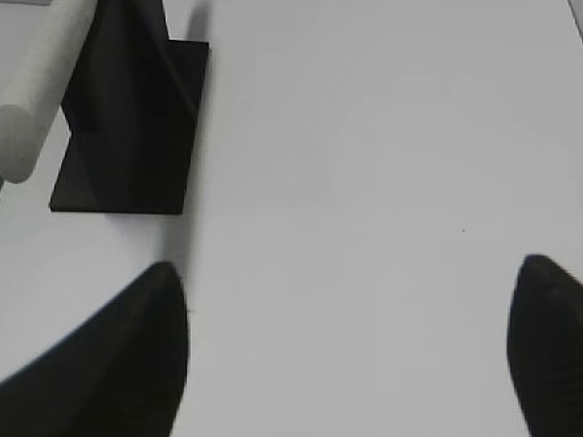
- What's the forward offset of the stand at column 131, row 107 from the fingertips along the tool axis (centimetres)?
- ~27.6 cm
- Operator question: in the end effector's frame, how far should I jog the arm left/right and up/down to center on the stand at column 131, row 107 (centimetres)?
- Left by 12.7 cm, then down by 5.1 cm
